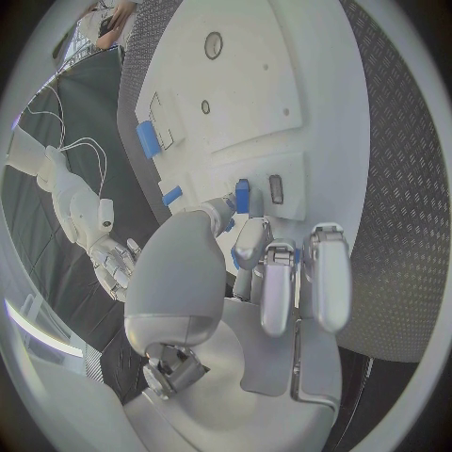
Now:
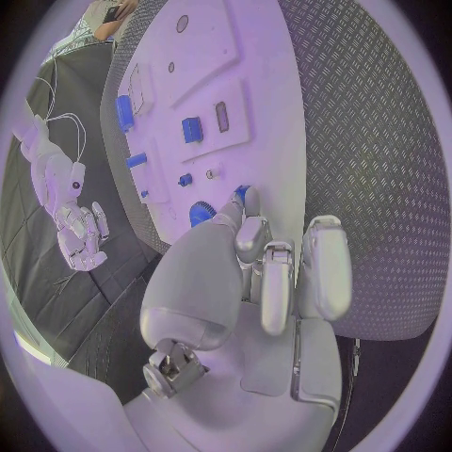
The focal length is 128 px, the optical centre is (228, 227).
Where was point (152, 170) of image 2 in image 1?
[188, 203]
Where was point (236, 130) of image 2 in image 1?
[292, 209]
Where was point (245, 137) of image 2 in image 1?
[300, 218]
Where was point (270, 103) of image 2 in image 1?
[331, 189]
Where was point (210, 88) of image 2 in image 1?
[261, 148]
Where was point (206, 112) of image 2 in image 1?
[257, 178]
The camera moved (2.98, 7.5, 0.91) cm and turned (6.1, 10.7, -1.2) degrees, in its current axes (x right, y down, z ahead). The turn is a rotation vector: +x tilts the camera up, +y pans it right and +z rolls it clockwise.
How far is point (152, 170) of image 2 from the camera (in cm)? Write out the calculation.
In image 1: (188, 203)
Lens distortion: too large to triangulate
Depth ~ 21.2 cm
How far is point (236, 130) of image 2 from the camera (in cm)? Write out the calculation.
In image 1: (292, 209)
Lens distortion: too large to triangulate
Depth ~ 11.0 cm
